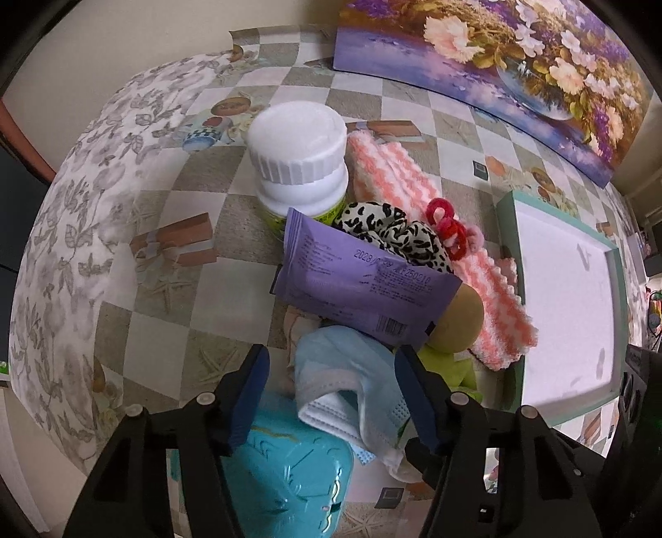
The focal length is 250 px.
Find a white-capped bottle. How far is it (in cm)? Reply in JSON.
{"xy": [302, 162], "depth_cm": 10.3}
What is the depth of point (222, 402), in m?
0.070
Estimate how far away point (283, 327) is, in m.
0.184
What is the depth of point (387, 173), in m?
0.177
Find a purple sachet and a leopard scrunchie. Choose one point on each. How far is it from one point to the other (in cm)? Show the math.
Purple sachet: at (360, 286), depth ≈ 14.4 cm
Leopard scrunchie: at (393, 232), depth ≈ 14.6 cm
Offset across the image ≈ 3.8 cm
Depth offset = 14.6 − 14.4 = 0.2 cm
Straight-line distance = √(offset across the image² + depth offset²) = √(3.8² + 0.2²) = 3.8 cm
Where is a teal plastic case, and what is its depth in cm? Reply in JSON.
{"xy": [290, 476], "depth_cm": 8.3}
